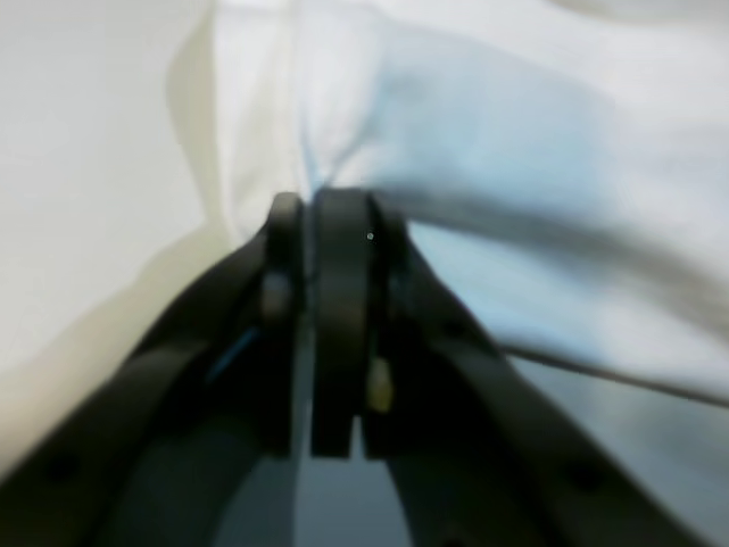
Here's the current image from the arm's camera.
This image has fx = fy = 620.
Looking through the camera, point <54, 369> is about one hundred twenty-two millimetres away.
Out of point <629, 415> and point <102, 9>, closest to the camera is point <102, 9>.
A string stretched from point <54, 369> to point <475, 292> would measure ninety-two millimetres.
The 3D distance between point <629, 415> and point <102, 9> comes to one hundred fifty-two millimetres.
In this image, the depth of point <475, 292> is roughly one hundred forty-three millimetres.
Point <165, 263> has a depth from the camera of one hundred thirty millimetres.
